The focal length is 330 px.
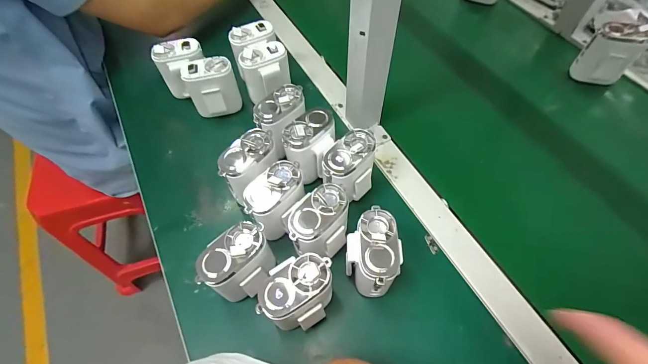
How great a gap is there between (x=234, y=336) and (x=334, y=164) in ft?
0.70

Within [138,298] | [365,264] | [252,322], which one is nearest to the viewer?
[365,264]

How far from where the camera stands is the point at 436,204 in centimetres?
41.7

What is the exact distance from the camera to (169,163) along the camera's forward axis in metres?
0.44

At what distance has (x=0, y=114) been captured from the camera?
1.594ft

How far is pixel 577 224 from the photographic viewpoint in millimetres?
431

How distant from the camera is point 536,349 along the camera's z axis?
1.081 feet

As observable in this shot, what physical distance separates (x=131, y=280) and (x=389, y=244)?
1.04 m

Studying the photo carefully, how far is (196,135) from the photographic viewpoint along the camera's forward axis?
47.9cm

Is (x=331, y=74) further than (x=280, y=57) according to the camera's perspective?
Yes

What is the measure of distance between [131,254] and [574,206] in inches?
52.26

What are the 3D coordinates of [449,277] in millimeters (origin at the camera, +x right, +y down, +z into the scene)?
(140, 107, 366)

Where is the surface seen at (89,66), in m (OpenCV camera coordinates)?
(-0.388, -0.192, 0.545)

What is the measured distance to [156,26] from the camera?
20.67 inches

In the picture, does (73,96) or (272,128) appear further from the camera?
(73,96)

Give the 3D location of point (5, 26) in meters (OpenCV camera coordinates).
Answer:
(-0.423, -0.206, 0.436)

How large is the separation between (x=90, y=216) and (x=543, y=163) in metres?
0.94

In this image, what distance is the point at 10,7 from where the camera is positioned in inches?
16.68

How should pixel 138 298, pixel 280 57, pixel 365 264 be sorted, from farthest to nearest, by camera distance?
1. pixel 138 298
2. pixel 280 57
3. pixel 365 264

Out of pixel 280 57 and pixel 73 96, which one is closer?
pixel 280 57

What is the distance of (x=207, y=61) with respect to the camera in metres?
0.45

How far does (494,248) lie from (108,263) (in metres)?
1.00

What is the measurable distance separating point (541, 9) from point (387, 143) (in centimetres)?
45.0
